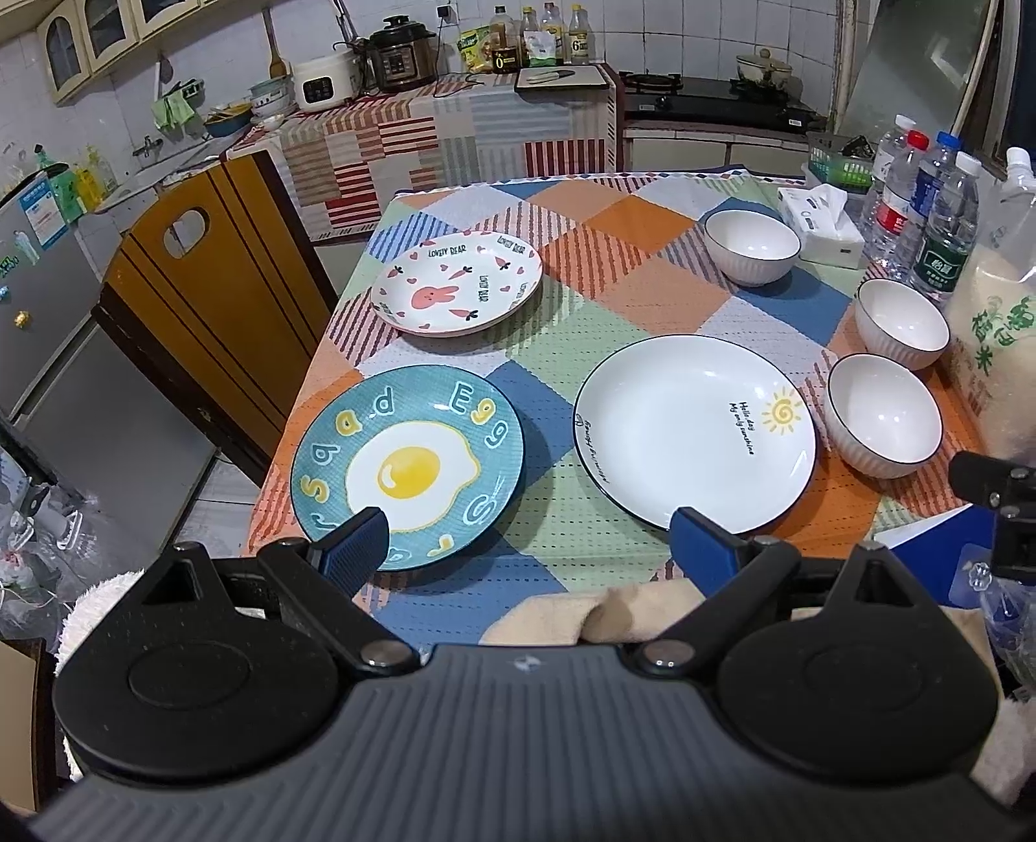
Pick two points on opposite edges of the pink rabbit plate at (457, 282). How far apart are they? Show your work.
True span ≈ 19.6 cm
Edges: (375, 311), (539, 257)
Span in pixels = √((539 - 375)² + (311 - 257)²) = 173 px
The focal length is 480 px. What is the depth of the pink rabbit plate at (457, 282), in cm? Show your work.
Distance from the camera = focal length · true span / span in pixels = 480 · 19.6 / 173 = 54.4 cm
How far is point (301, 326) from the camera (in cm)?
76.3
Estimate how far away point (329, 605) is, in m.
0.071
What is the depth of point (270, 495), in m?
0.395
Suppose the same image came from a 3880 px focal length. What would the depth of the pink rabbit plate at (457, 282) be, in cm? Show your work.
Distance from the camera = focal length · true span / span in pixels = 3880 · 19.6 / 173 = 439.6 cm
